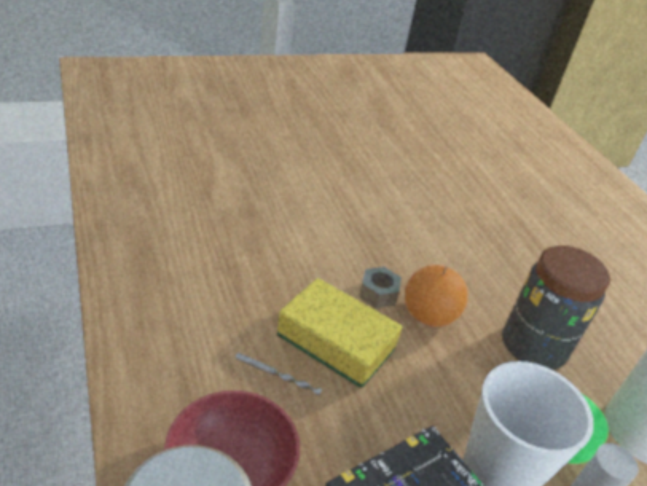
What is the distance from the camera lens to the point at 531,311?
0.579m

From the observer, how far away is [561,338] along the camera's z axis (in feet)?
1.892

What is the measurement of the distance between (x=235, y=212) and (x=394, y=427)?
1.051 feet

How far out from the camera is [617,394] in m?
0.566

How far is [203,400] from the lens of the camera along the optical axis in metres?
0.494

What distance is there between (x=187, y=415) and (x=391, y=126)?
1.934ft

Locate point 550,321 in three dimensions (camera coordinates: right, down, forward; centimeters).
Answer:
(20.3, 7.0, 56.8)

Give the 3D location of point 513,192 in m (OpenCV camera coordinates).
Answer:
(0.255, -0.068, 0.855)

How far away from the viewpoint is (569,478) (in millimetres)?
523

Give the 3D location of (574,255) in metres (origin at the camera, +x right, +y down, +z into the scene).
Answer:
(0.228, 0.012, 0.579)

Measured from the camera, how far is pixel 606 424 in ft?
1.797

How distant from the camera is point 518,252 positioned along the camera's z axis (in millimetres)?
753

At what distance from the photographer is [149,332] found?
0.581 metres

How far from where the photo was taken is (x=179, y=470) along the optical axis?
0.363 m
